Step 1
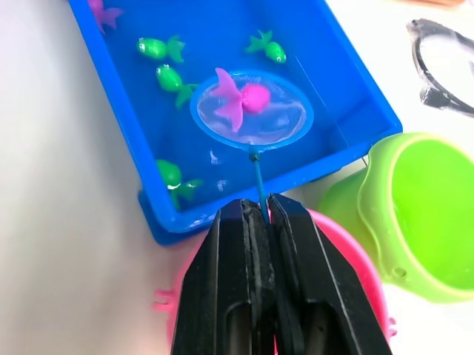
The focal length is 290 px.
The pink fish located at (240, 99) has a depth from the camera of 19.0 centimetres.
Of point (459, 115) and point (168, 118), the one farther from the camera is point (459, 115).
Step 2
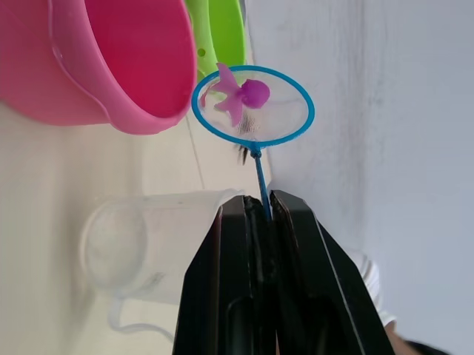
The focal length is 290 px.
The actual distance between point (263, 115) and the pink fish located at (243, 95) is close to 1.8 centimetres.
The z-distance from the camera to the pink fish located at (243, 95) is 17.4 centimetres.
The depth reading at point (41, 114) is 17.1 centimetres.
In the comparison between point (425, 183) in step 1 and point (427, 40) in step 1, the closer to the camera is point (425, 183) in step 1.
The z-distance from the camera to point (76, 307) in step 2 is 20.8 centimetres.
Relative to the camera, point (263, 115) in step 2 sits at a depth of 17.0 centimetres.
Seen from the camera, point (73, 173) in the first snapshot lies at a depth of 21.5 centimetres.
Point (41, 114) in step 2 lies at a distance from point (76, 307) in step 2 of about 13.6 centimetres.
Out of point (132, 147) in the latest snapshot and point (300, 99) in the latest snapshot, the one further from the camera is point (132, 147) in the latest snapshot.
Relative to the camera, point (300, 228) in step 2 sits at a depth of 6.8 centimetres.
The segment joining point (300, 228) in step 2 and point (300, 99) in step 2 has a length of 13.0 centimetres.
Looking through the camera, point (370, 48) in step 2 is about 56.6 centimetres away.
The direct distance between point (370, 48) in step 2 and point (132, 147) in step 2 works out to 51.9 centimetres.
